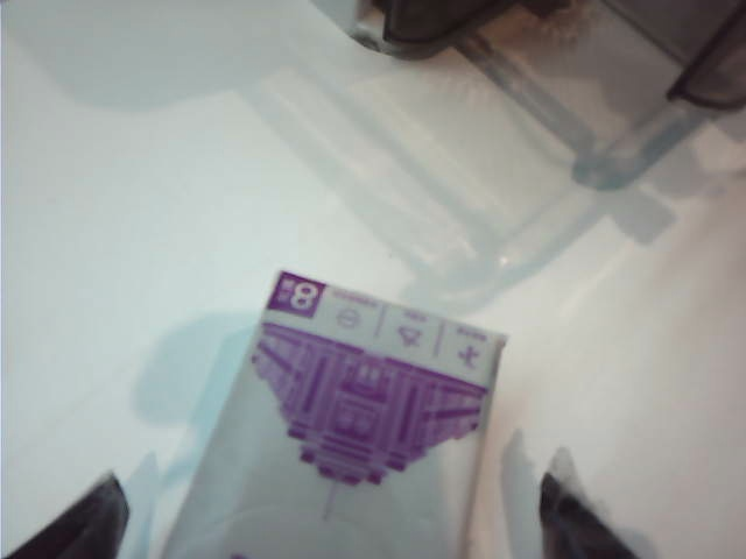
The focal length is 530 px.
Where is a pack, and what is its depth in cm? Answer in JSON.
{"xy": [350, 441], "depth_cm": 10.2}
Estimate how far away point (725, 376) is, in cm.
15.2
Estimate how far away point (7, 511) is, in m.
0.116
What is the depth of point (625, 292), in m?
0.160
